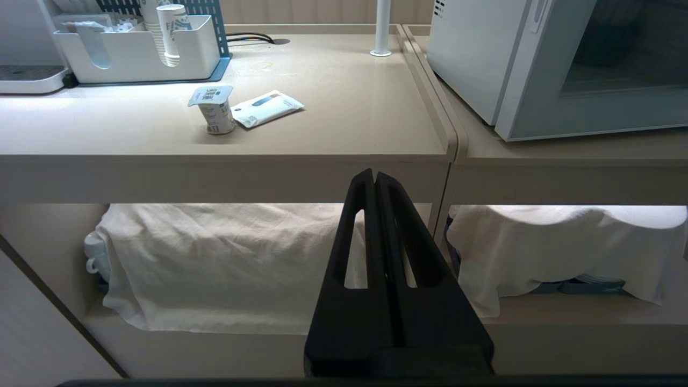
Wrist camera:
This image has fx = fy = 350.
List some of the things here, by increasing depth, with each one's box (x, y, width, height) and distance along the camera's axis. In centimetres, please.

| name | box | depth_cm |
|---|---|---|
| white microwave oven | [427, 0, 261, 141] | 47.0 |
| white sachet packet | [232, 90, 72, 38] | 65.2 |
| white plastic organizer bin | [54, 15, 166, 68] | 71.8 |
| white cloth | [447, 205, 241, 112] | 81.9 |
| white cloth | [96, 204, 270, 130] | 84.4 |
| white pole | [370, 0, 21, 56] | 84.5 |

